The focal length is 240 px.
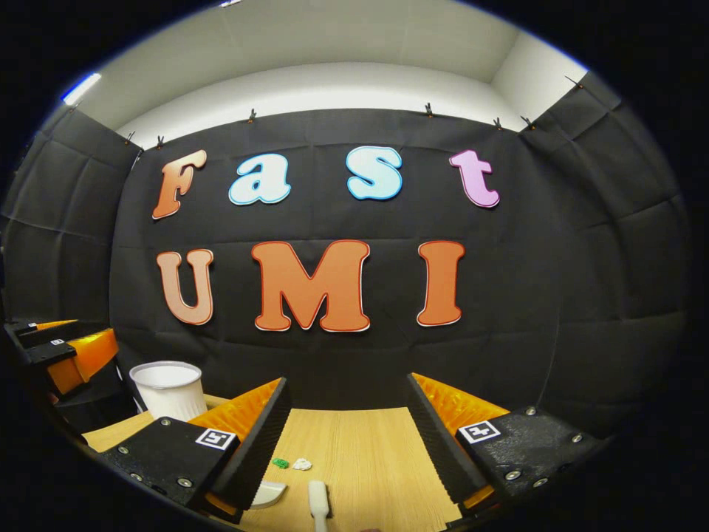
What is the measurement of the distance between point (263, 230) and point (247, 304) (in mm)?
274

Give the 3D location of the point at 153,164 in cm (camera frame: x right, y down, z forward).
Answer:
(-97.1, -58.4, 73.2)

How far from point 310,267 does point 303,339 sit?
25.5cm

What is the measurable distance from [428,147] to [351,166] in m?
0.330

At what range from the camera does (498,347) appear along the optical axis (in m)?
0.710

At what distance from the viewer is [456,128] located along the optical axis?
0.810 metres

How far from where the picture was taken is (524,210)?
0.771 metres

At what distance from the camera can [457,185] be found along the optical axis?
0.767 m

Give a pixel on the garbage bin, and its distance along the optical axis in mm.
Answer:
(168, 391), 327 mm

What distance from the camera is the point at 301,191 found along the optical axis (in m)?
0.739

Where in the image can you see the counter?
[367,451]

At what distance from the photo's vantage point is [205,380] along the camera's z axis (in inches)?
24.78

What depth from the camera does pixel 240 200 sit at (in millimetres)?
726

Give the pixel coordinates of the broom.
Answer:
(318,499)

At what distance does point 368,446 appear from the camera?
46.8 centimetres

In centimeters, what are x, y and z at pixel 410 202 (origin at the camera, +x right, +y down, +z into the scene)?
(18.8, -23.9, 75.0)

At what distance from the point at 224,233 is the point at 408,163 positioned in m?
0.706
